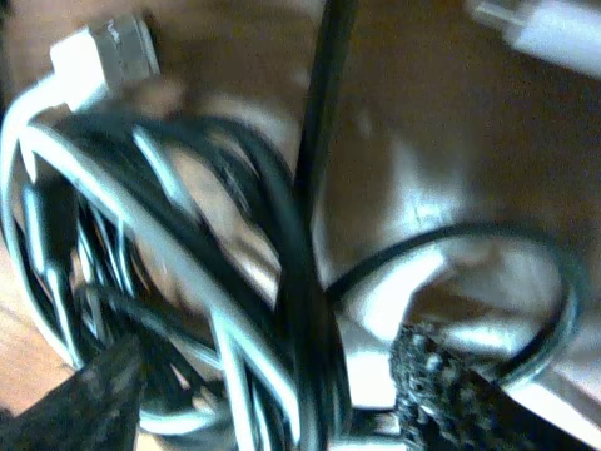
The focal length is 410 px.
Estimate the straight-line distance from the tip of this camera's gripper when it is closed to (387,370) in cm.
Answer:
3.6

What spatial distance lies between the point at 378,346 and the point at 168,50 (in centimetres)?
8.9

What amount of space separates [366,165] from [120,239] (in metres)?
0.08

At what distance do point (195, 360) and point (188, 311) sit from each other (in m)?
0.02

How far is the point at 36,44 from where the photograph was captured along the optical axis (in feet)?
0.35

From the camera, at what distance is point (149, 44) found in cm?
9.2

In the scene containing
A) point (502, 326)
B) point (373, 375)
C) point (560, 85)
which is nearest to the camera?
point (560, 85)

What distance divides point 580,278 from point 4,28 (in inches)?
6.11

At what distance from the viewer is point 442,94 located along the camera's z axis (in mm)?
75

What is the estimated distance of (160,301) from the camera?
0.14 metres

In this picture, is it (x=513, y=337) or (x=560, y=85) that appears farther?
(x=513, y=337)

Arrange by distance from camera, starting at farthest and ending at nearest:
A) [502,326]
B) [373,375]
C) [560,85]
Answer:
[373,375] → [502,326] → [560,85]

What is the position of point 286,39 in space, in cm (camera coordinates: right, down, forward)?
(-0.3, -3.7, 8.0)

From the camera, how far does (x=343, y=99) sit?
82mm

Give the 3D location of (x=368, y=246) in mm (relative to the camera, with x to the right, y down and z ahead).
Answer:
(15, 5, 96)

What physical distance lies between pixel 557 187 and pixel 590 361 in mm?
39

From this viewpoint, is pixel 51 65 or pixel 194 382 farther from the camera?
pixel 194 382

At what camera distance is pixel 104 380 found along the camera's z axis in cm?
6.8

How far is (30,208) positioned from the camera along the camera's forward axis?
0.10m

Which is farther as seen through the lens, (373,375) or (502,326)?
(373,375)

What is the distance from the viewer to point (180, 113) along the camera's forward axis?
98 mm

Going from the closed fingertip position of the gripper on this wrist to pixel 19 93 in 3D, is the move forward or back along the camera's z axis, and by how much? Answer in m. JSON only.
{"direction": "forward", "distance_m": 0.024}

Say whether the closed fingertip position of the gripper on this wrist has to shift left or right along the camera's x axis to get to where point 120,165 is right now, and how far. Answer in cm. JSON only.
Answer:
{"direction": "left", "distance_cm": 3.0}

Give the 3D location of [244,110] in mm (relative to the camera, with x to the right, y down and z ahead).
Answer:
(-13, -26, 91)

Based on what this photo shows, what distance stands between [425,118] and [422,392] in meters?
0.05

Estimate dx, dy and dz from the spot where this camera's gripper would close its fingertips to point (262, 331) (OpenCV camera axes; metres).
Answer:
(0.002, -0.013, -0.013)

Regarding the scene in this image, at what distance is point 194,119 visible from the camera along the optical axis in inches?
3.69
